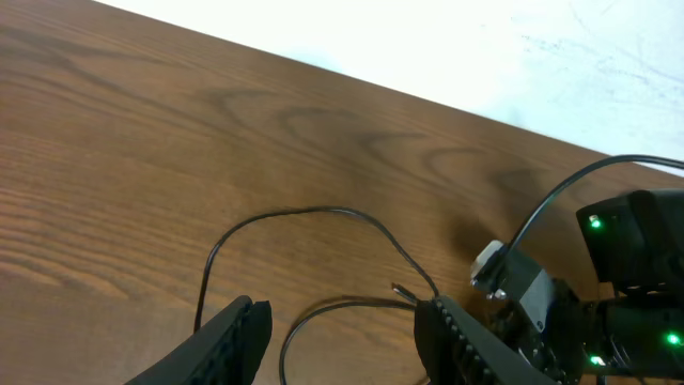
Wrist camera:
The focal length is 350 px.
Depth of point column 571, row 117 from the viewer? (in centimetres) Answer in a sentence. The range from the camera to point column 571, row 117 is 51.2 cm.
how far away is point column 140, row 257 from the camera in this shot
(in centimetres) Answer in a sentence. The camera is separated from point column 140, row 257 by 35.2 cm.
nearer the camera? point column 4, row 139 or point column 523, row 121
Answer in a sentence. Measured from the camera, the closer of point column 4, row 139 and point column 523, row 121 is point column 4, row 139.
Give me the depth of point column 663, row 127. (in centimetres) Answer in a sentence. The distance between the lens and point column 663, row 127 is 50.1 cm.
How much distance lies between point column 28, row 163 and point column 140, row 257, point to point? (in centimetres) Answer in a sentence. The distance of point column 28, row 163 from point column 140, row 257 is about 15.8 cm.
